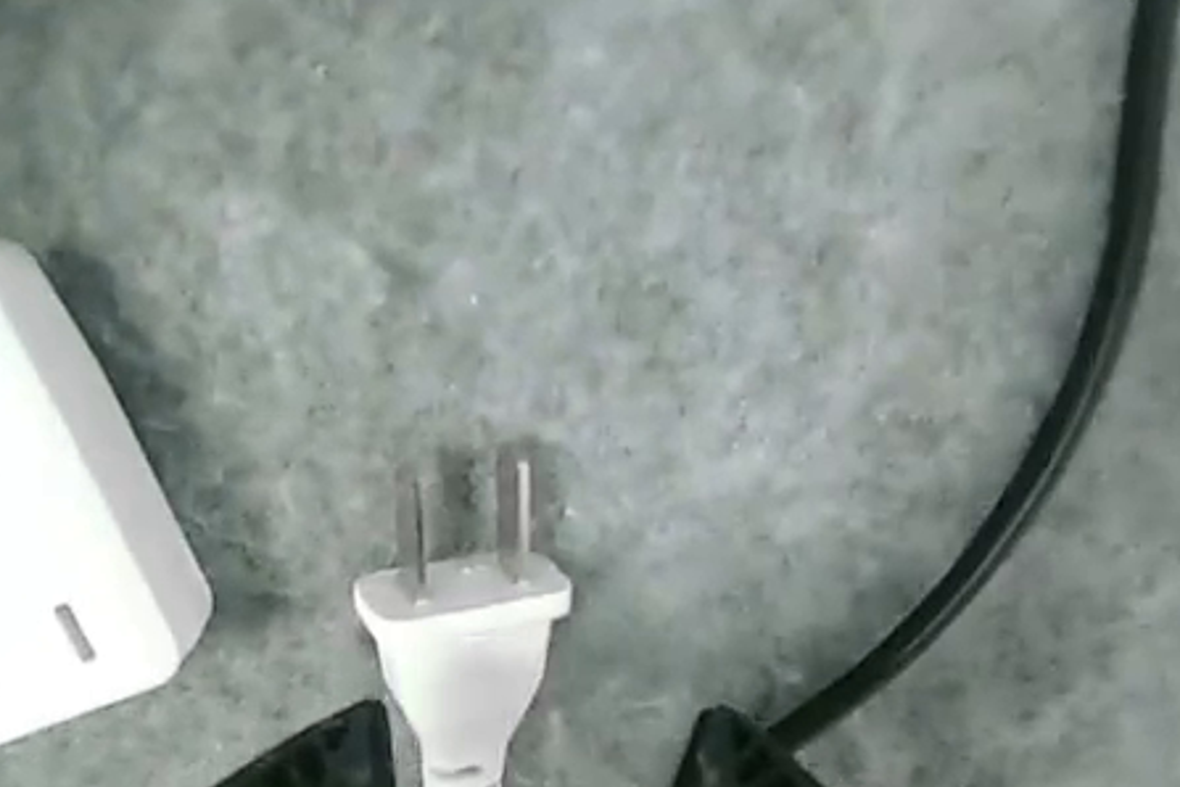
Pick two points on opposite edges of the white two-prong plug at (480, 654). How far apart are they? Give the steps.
Real size ≈ 2.0 cm
Opposite edges: (387, 683), (551, 633)
Apparent size = sqrt((551 - 387)^2 + (683 - 633)^2) = 171 px
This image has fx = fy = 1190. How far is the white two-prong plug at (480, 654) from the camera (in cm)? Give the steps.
Distance from the camera = focal length * real size / apparent size = 1190 * 2.0 / 171 = 13.9 cm
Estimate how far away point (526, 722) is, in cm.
15.6
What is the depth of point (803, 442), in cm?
14.2
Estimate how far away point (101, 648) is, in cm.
12.6
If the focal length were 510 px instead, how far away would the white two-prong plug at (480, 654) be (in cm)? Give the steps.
Distance from the camera = focal length * real size / apparent size = 510 * 2.0 / 171 = 6.0 cm
